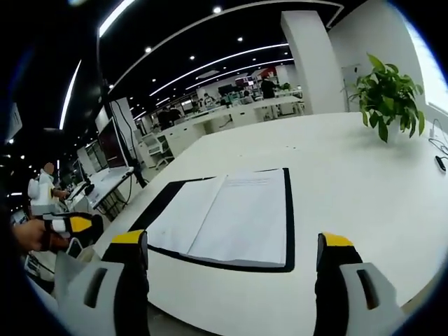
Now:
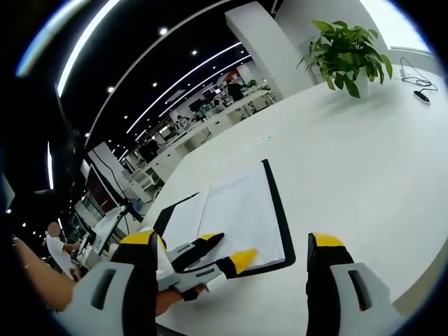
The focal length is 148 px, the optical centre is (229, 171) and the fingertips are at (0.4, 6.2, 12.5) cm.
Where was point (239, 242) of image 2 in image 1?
[246, 239]
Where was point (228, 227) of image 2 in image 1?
[238, 221]
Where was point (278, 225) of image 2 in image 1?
[286, 233]
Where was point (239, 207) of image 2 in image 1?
[252, 205]
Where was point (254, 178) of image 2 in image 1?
[273, 182]
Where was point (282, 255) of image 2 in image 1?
[283, 261]
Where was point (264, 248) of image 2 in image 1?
[269, 249]
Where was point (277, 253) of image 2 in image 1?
[279, 257]
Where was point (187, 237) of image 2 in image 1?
[193, 217]
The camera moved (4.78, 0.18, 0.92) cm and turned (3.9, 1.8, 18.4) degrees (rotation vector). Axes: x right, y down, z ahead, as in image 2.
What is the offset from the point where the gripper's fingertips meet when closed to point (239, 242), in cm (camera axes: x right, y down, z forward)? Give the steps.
Match in image 1: (246, 239)
Lens distortion: too large to triangulate
Depth by eye ≈ 24.0 cm
Right of the camera ≈ 1.8 cm
Down from the camera ≈ 12.5 cm
Offset = (right, down, depth) − fingertips = (1.8, 12.5, 24.0) − (0.4, 6.2, 12.5) = (1.4, 6.3, 11.5) cm
Between the fingers? no
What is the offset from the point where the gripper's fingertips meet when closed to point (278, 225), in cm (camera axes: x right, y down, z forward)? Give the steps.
Match in image 1: (286, 233)
Lens distortion: too large to triangulate
Depth by eye ≈ 23.1 cm
Right of the camera ≈ 8.3 cm
Down from the camera ≈ 9.0 cm
Offset = (right, down, depth) − fingertips = (8.3, 9.0, 23.1) − (0.4, 6.2, 12.5) = (7.9, 2.8, 10.6) cm
Between the fingers? no
